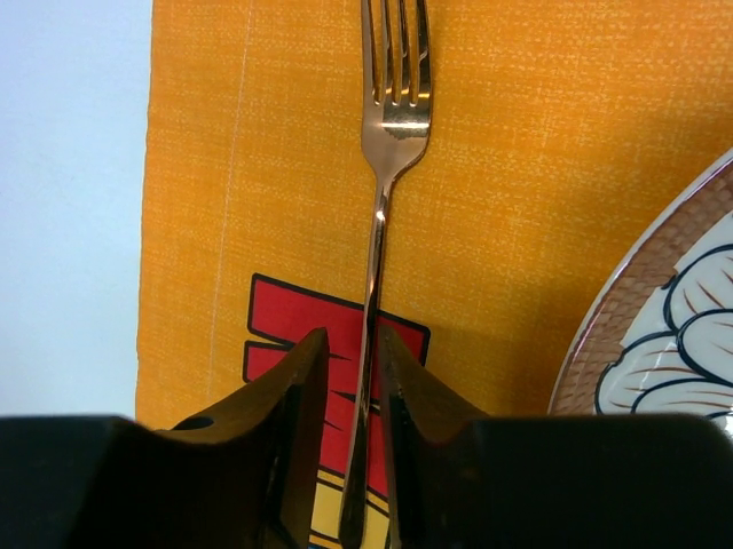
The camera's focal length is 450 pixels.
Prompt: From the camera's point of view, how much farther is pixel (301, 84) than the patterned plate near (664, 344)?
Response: The distance from the camera to pixel (301, 84) exceeds that to the patterned plate near (664, 344) by 4.6cm.

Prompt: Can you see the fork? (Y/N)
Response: Y

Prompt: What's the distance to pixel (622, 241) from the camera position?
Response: The photo places pixel (622, 241) at a depth of 12.8cm.

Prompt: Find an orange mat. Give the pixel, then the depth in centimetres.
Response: (230, 172), 18.0cm

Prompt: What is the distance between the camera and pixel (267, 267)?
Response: The camera's distance to pixel (267, 267) comes out to 18.0cm.

